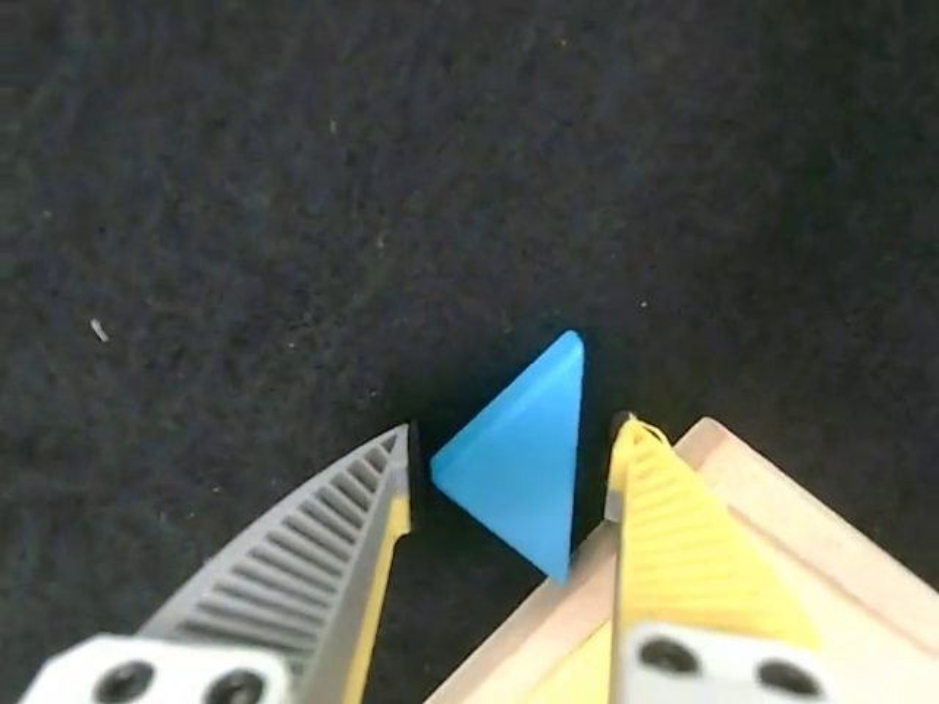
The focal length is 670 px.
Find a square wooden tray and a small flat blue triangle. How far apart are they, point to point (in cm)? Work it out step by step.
Square wooden tray: at (763, 506), depth ≈ 12.0 cm
Small flat blue triangle: at (517, 467), depth ≈ 10.8 cm
Offset across the image ≈ 4.6 cm
Depth offset = 12.0 - 10.8 = 1.2 cm
Straight-line distance = sqrt(offset across the image^2 + depth offset^2) = sqrt(4.6^2 + 1.2^2) = 4.8 cm
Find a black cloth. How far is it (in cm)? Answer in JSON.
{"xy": [220, 176], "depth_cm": 9.4}
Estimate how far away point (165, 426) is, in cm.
10.7
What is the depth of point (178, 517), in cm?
11.3
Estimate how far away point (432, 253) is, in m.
0.100
